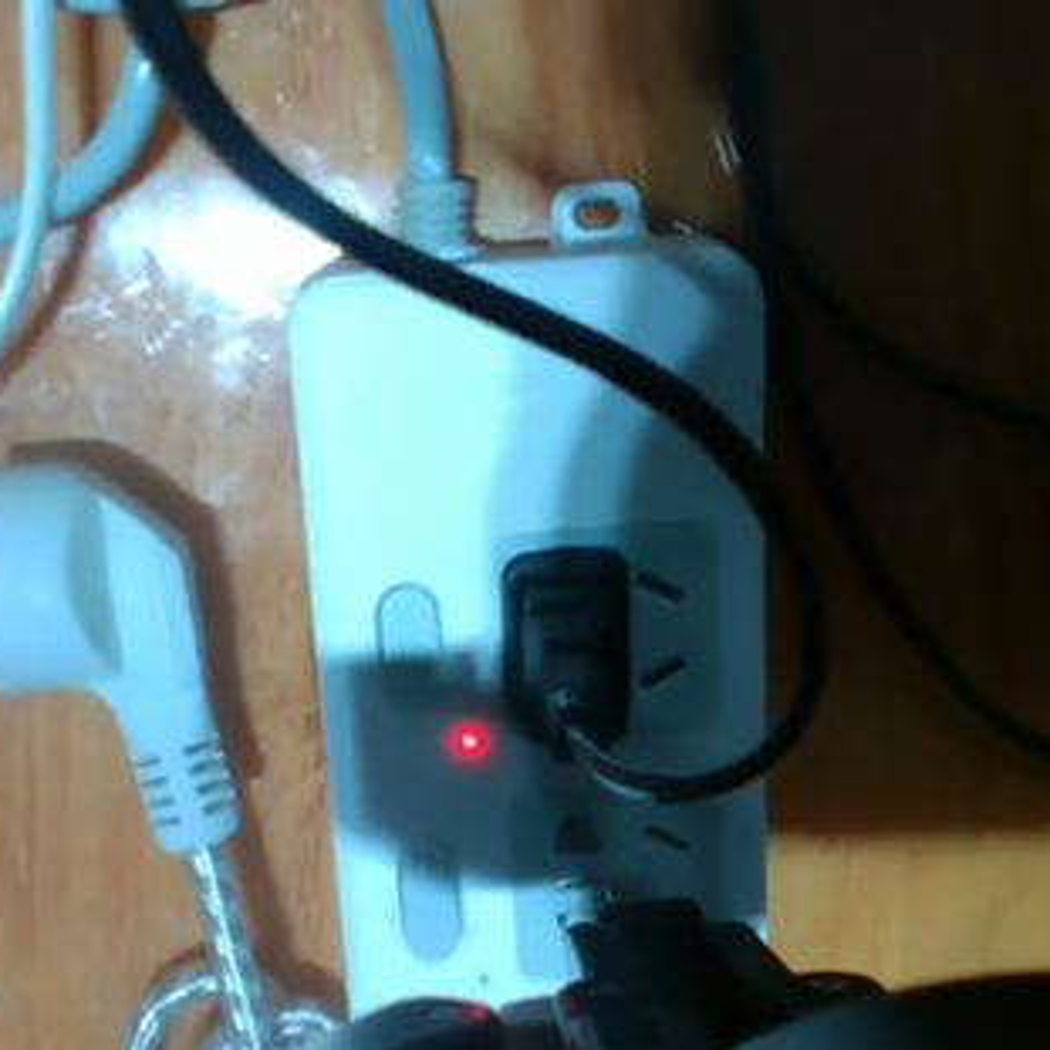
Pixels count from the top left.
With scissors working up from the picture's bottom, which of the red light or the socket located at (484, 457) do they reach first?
the red light
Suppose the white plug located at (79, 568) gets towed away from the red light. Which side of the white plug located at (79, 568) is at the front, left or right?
left
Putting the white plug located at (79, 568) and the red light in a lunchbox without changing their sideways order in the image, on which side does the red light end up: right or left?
right
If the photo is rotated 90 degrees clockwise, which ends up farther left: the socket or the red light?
the red light
